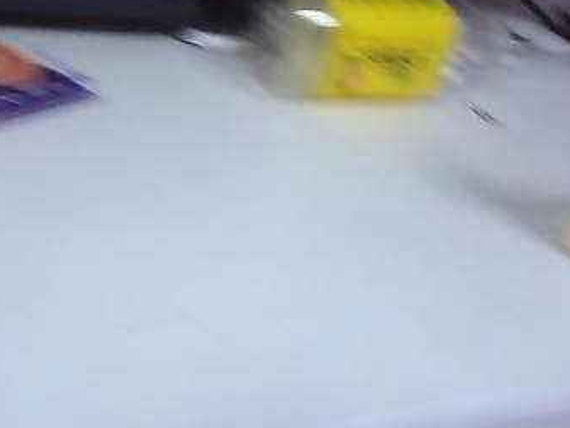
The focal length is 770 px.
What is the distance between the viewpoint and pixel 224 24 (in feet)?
1.631

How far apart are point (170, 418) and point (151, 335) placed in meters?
0.037

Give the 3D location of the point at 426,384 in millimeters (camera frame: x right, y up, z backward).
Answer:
(49, -59, -267)

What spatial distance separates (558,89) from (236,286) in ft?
1.240

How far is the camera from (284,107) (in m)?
0.440

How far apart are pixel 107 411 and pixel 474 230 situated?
0.696 feet

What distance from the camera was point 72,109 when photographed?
1.233ft

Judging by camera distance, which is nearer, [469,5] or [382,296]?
[382,296]

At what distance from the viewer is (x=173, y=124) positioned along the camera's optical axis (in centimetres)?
38.9

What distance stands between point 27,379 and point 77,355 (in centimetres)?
1.8

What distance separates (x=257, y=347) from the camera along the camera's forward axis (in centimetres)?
26.1

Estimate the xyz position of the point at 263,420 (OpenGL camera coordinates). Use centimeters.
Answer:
(-0.6, -6.3, -23.3)

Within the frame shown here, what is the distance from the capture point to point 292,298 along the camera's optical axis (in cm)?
29.0

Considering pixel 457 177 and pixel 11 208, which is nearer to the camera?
pixel 11 208

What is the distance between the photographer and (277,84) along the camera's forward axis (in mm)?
443

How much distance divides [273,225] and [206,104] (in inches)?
4.47

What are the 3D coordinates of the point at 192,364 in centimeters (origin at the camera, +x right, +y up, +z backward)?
(-3.0, -4.9, -24.6)

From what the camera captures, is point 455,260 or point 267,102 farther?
point 267,102

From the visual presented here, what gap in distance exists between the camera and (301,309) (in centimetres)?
28.5

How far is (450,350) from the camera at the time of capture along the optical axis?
0.940 ft

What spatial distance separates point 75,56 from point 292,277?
0.682 ft

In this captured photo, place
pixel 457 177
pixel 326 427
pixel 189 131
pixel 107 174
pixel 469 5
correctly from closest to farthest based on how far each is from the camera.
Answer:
pixel 326 427, pixel 107 174, pixel 189 131, pixel 457 177, pixel 469 5

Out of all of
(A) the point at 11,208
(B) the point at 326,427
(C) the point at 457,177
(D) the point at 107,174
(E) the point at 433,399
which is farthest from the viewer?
(C) the point at 457,177
